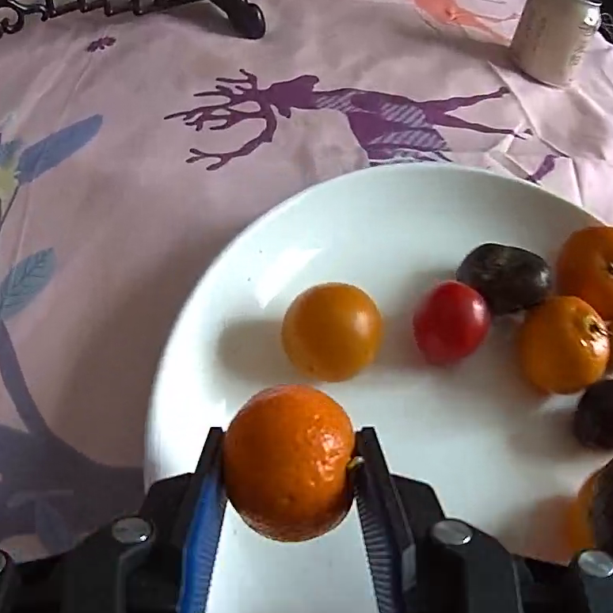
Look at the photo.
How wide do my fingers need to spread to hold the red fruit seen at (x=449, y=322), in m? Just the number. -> 0.03
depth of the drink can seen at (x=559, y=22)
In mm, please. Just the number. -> 292
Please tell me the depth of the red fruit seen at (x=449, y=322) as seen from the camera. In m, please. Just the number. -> 0.18
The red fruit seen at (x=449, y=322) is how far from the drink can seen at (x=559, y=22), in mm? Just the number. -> 305
